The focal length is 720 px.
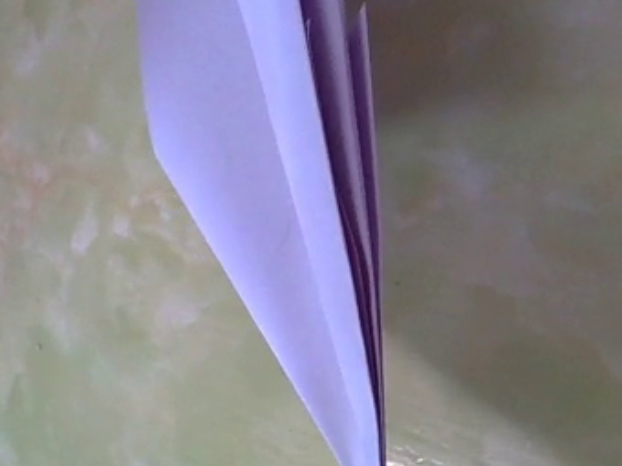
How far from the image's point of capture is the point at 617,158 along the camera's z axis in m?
0.11

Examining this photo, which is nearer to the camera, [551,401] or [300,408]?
[551,401]

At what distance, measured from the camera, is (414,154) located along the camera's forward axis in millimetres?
132

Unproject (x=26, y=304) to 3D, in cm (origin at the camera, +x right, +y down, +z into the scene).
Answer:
(-8.1, 2.1, 20.9)

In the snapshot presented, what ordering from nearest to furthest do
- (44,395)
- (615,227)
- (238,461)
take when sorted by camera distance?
(615,227)
(238,461)
(44,395)

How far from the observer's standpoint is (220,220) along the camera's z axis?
6.42 inches

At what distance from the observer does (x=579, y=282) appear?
114mm

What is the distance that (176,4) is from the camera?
170 millimetres

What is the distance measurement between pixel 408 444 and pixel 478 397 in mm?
18

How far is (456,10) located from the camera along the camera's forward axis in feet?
0.42

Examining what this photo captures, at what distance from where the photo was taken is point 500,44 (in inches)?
4.80

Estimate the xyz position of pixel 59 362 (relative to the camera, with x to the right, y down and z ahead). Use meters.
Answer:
(-0.069, 0.036, 0.200)

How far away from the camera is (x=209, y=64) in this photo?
164mm

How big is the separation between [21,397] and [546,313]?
6.30 inches

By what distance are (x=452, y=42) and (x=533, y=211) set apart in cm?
3.4

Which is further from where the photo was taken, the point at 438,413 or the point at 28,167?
the point at 28,167

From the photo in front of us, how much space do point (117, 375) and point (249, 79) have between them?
0.273 ft
